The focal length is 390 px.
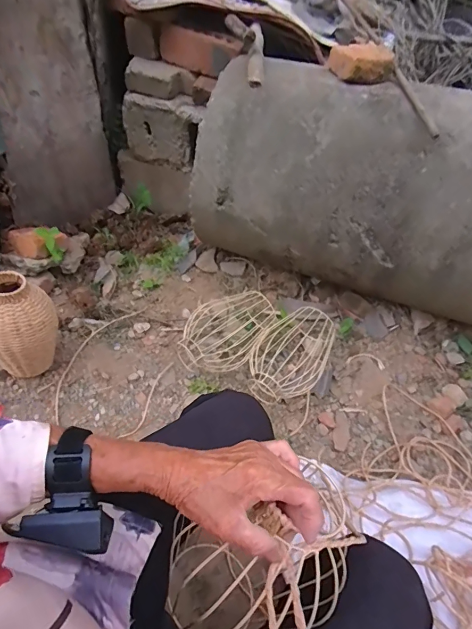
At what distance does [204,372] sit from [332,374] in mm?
338

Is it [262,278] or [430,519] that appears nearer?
[430,519]

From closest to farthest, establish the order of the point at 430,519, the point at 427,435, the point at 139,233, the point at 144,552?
1. the point at 144,552
2. the point at 430,519
3. the point at 427,435
4. the point at 139,233

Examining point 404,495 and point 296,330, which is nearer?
point 404,495

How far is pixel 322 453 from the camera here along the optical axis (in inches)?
35.77

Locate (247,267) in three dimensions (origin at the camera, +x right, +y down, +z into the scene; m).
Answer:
(0.029, -0.143, 1.248)

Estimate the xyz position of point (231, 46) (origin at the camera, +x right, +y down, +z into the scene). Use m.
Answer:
(-0.019, -0.706, 1.091)

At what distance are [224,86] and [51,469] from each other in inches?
37.18

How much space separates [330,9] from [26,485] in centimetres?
150.4

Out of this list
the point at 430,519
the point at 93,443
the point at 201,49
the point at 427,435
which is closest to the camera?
the point at 93,443

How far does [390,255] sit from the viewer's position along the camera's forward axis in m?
0.946

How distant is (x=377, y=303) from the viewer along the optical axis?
1.202 meters

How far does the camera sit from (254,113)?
0.937m

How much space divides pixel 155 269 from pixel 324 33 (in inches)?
32.01

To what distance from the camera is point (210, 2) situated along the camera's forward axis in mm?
1059

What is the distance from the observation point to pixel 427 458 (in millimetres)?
928

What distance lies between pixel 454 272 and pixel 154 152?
938mm

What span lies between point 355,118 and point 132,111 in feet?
2.258

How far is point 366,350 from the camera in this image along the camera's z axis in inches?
44.14

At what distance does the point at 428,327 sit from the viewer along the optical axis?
3.814 feet

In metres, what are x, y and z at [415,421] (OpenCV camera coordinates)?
(0.440, 0.271, 0.982)

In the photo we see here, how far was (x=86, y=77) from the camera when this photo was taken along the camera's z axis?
1189 mm

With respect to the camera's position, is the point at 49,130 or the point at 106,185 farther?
the point at 106,185
